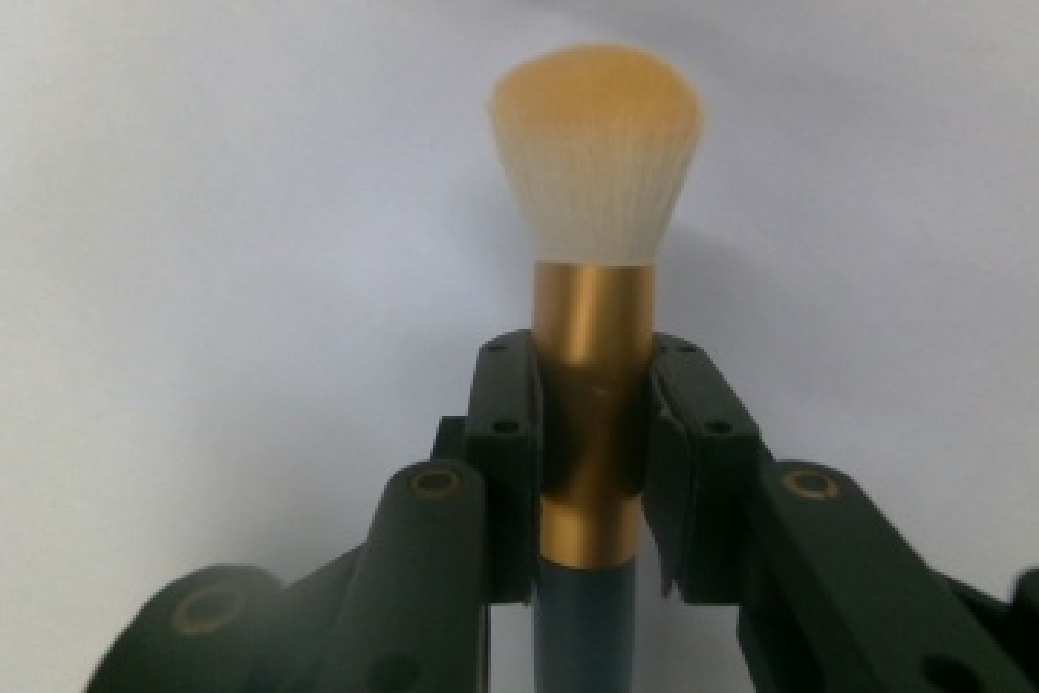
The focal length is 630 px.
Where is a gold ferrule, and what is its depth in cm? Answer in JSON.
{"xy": [590, 333], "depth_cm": 8.0}
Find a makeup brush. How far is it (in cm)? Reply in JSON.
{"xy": [595, 108], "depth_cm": 7.3}
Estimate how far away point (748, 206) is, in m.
0.138
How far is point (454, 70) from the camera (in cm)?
15.1
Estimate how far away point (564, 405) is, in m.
0.083
